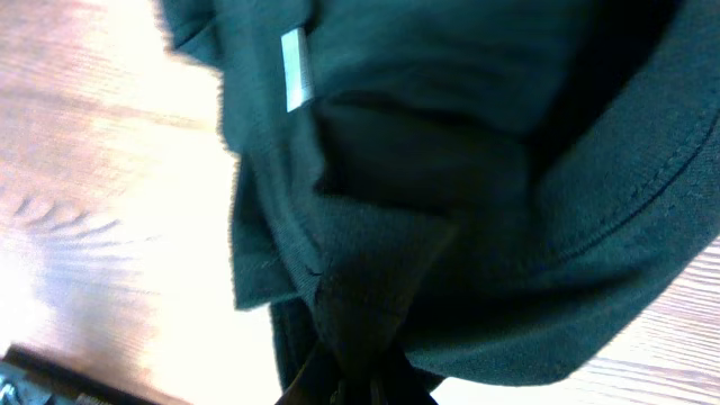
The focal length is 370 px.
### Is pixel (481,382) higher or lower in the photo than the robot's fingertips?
lower

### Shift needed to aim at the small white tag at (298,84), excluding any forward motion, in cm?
3.0 centimeters left, 4.8 centimeters up

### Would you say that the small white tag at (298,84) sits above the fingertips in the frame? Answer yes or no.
yes

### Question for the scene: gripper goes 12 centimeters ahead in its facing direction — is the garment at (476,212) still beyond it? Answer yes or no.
no

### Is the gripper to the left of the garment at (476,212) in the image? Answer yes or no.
yes

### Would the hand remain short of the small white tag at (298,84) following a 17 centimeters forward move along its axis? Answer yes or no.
no

